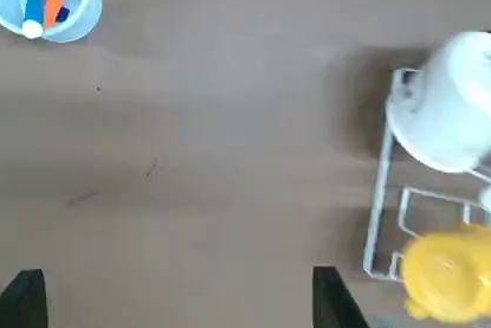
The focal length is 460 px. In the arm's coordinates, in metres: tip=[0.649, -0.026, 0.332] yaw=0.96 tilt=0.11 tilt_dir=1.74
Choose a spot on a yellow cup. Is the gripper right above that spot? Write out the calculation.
Yellow cup: at (463, 276)
Spot straight below the gripper: (177, 149)
Gap right in the picture ≈ 0.213 m
Gap up in the picture ≈ -0.081 m
Picture right, in the arm's axes = (cos(yaw), sin(yaw)) = (cos(0.96), sin(0.96)) = (0.574, 0.819)
Picture up, in the arm's axes = (-sin(yaw), cos(yaw)) = (-0.819, 0.574)
Move = gap right × picture right + gap up × picture up = 0.213 × (0.574, 0.819) + (-0.081) × (-0.819, 0.574) = (0.189, 0.128) m
New position = tip + move = (0.649, -0.026) + (0.189, 0.128) = (0.838, 0.102) m
Length of the move = √(0.189² + 0.128²) = 0.228 m
Lined up (within 0.02 m)? 0.228 ≥ 0.02, so no
